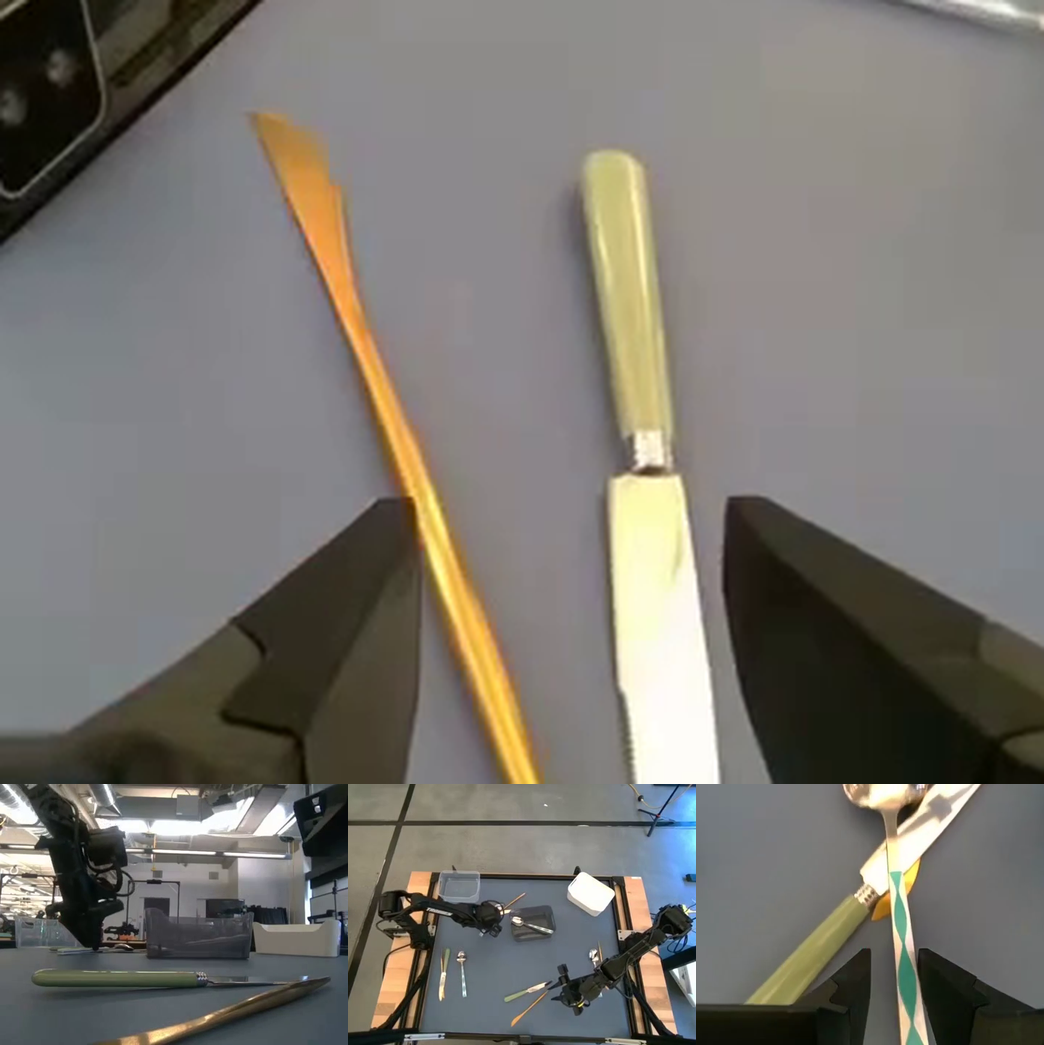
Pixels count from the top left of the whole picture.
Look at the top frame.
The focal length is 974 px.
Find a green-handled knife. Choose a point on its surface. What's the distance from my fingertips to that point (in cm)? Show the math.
Where the fingertips would meet: pixel (563, 551), depth ~ 10.9 cm
Green-handled knife: pixel (629, 333), depth ~ 25.2 cm
Forward = object depth - fingertip depth = 25.2 - 10.9 = 14.3 cm
Right of the fingertips ~ 3.1 cm
Down from the fingertips ~ -3.2 cm
Total distance = sqrt(forward**2 + right**2 + down**2) = sqrt(14.3**2 + 3.1**2 + (-3.2)**2) = 15.0 cm
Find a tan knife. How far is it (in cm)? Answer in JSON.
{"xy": [447, 569], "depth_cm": 20.9}
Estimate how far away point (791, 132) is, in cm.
32.9
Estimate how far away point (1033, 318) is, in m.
0.295
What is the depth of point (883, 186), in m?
0.320
